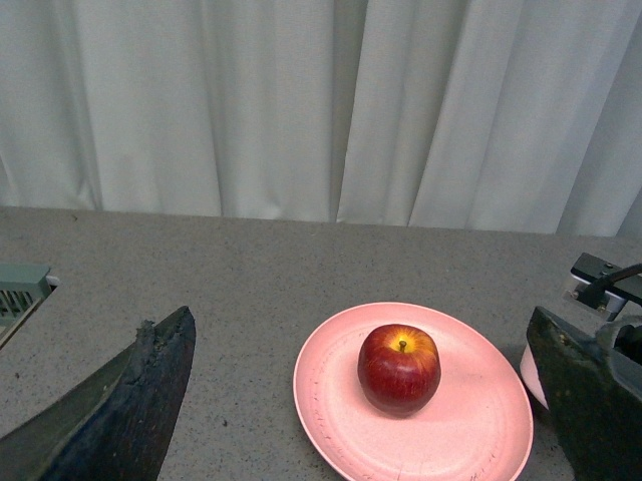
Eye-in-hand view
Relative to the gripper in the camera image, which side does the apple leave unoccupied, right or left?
Left
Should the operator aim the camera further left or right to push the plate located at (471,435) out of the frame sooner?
Left
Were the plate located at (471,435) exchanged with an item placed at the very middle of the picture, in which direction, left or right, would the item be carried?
Right
